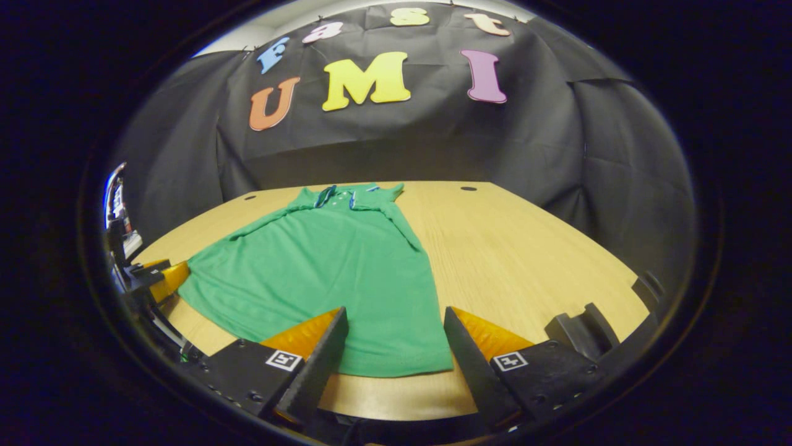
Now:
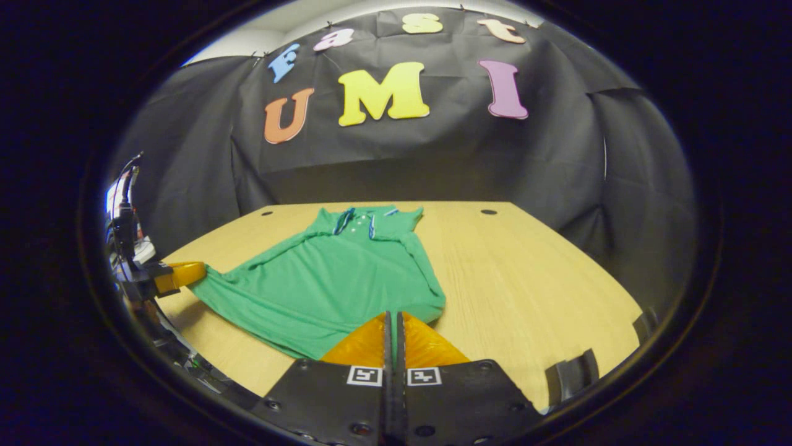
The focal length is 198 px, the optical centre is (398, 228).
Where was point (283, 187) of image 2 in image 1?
[266, 172]
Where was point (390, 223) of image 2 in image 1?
[371, 196]
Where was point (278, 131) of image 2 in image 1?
[263, 118]
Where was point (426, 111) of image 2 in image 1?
[407, 96]
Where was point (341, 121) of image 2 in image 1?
[325, 107]
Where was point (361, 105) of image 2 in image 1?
[344, 91]
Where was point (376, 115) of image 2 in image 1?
[359, 100]
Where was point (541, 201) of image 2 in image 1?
[521, 181]
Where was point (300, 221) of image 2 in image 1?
[282, 200]
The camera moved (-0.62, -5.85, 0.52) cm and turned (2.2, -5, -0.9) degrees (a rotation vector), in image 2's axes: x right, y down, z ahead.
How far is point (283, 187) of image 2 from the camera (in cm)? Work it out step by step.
In image 1: (266, 172)
Lens distortion: too large to triangulate
Estimated depth ~ 79.4 cm
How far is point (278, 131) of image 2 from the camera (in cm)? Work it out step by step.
In image 1: (263, 118)
Lens distortion: too large to triangulate
Estimated depth ~ 70.0 cm
